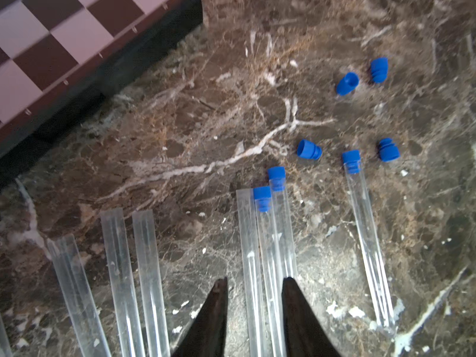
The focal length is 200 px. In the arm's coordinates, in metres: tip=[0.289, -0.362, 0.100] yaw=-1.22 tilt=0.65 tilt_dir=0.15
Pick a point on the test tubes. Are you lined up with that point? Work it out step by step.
Test tubes: at (249, 247)
Going straight down, the gripper lands at: (238, 250)
Error right in the image ≈ 0.010 m
Error up in the image ≈ 0.002 m
Image right, in the arm's axes = (cos(yaw), sin(yaw)) = (cos(-1.22), sin(-1.22)) = (0.344, -0.939)
Image up, in the arm's axes = (-sin(yaw), cos(yaw)) = (0.939, 0.344)
Move = error right × image right + error up × image up = 0.010 × (0.344, -0.939) + 0.002 × (0.939, 0.344) = (0.005, -0.009) m
Target = tip + move = (0.289, -0.362) + (0.005, -0.009) = (0.294, -0.371) m
Distance to move = √(0.005² + (-0.009)²) = 0.010 m
Lined up (within 0.02 m)? 0.010 < 0.02, so yes
